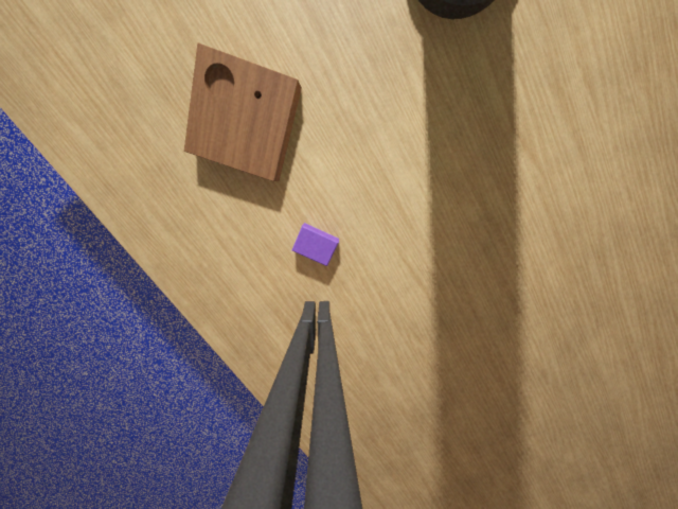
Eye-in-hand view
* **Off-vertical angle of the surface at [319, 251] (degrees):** 90°
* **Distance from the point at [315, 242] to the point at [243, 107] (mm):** 131 mm
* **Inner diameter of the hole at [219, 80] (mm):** 25 mm
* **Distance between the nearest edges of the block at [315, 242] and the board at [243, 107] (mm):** 47 mm
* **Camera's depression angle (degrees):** 73°
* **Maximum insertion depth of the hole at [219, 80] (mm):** 7 mm
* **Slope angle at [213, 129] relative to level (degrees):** 0°
